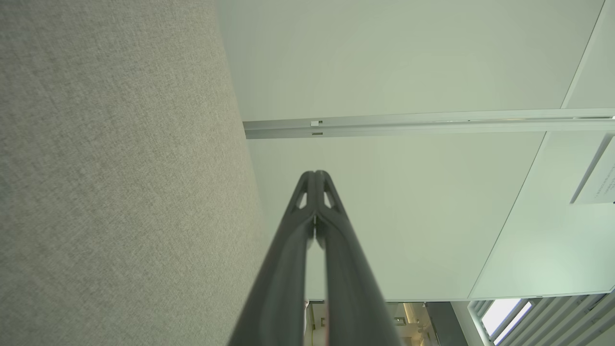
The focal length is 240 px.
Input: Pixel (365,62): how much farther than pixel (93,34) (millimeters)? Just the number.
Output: 506
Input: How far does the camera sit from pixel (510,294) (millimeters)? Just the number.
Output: 1099
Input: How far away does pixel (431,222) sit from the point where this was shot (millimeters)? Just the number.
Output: 904
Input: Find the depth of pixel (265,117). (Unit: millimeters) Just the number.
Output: 750
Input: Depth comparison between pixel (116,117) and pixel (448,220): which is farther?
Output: pixel (448,220)
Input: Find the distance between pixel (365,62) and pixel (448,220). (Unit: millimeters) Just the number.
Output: 670
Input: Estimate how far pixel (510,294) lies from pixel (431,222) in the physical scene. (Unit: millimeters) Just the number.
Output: 673
